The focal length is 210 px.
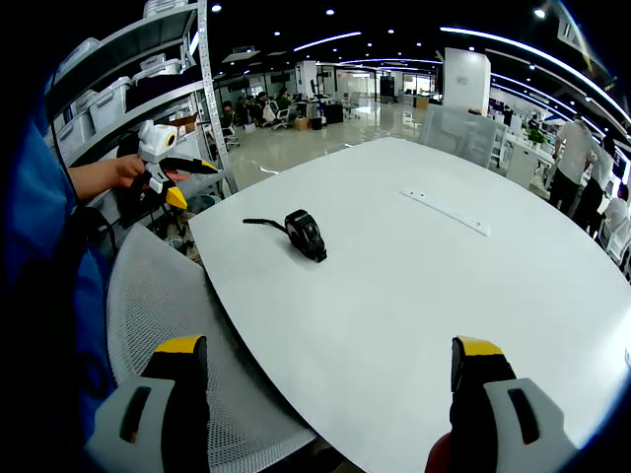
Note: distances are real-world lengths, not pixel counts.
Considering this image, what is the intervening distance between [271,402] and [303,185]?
61.9 cm

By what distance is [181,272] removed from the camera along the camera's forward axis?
352mm

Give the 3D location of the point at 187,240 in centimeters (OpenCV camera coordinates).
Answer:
(-79.7, -0.6, 104.3)

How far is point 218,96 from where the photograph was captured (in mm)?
4596

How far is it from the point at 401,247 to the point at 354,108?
19.664ft

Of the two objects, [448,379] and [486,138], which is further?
[486,138]

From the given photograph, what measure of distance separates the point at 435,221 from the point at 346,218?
9.35 inches

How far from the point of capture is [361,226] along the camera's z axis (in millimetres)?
501

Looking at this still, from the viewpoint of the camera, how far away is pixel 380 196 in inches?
23.55

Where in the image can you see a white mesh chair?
(163, 296)

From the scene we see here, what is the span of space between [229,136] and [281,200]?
4672mm

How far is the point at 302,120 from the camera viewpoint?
4303 mm

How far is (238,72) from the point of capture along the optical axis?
14.552 feet

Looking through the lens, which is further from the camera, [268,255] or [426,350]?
[268,255]

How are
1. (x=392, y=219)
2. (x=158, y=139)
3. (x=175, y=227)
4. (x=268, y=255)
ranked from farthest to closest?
(x=175, y=227) > (x=392, y=219) > (x=268, y=255) > (x=158, y=139)

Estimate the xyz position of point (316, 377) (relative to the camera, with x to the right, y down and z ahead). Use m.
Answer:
(-0.010, 0.198, 0.259)

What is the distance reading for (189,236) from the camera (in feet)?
3.546

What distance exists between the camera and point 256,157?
3298 millimetres
